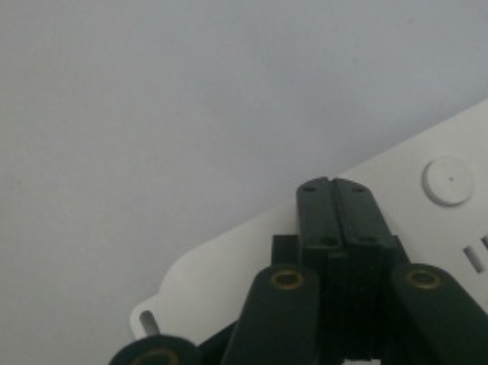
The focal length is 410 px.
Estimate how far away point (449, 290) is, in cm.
6.7
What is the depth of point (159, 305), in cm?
10.1
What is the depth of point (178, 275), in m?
0.104
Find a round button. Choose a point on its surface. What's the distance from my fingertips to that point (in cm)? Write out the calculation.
Where the fingertips would meet: at (316, 211), depth: about 11.2 cm
Round button: at (447, 174), depth: about 11.6 cm
Ahead = object depth - fingertip depth = 11.6 - 11.2 = 0.4 cm
Right of the fingertips: about 3.7 cm
Down from the fingertips: about -1.0 cm
Straight-line distance = sqrt(ahead^2 + right^2 + down^2) = sqrt(0.4^2 + 3.7^2 + (-1.0)^2) = 3.9 cm
